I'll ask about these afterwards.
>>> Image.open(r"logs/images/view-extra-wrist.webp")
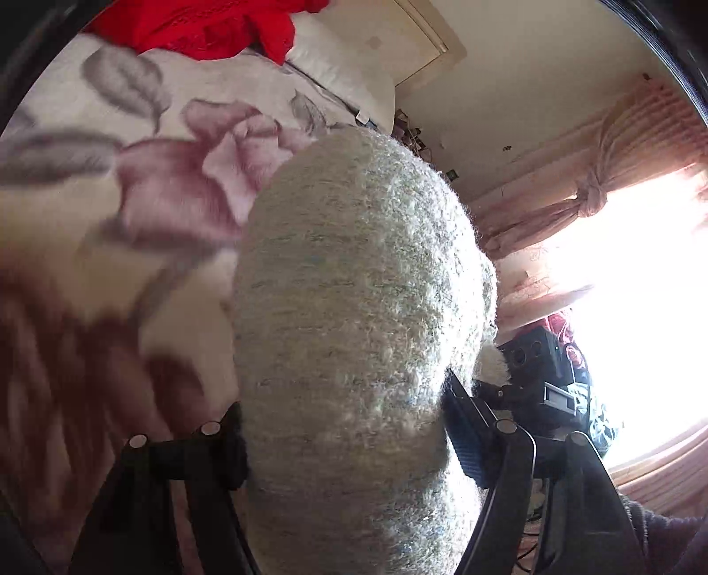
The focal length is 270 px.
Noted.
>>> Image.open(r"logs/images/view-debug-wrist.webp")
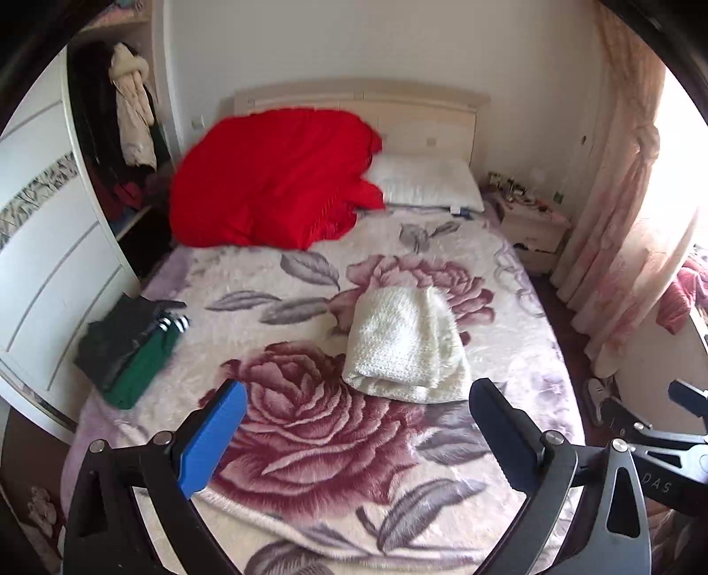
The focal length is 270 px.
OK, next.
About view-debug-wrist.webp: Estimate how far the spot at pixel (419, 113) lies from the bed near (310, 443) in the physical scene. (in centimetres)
roughly 153.5 centimeters
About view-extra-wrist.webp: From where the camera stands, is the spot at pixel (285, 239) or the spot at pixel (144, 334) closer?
the spot at pixel (285, 239)
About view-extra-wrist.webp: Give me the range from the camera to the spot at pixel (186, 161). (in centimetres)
roughly 22.9 centimeters
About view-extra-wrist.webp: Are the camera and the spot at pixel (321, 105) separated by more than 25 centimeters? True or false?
true
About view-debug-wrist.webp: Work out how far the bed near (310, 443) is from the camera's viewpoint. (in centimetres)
roughly 51.1 centimeters
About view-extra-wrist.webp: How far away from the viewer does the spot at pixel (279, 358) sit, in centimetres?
roughly 8.1 centimeters
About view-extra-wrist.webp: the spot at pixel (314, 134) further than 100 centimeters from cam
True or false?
false
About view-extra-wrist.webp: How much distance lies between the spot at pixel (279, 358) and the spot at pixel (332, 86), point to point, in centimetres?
roughly 89.7 centimeters
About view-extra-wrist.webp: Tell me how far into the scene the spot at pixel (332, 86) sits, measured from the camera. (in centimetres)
roughly 65.1 centimeters
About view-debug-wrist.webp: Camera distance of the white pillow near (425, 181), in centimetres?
roughly 120.0 centimeters
